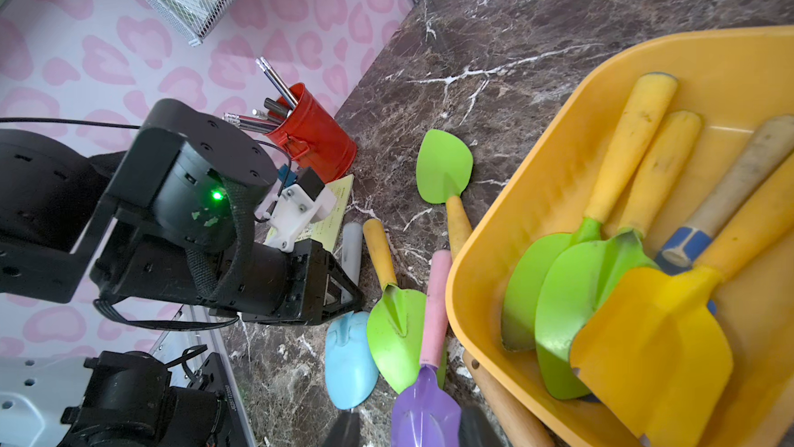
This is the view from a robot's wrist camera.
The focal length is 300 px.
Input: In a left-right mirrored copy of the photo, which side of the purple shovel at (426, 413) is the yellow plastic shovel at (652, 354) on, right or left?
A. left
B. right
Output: A. left
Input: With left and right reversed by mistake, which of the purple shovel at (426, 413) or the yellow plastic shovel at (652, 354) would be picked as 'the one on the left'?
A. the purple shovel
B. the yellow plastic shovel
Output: B. the yellow plastic shovel
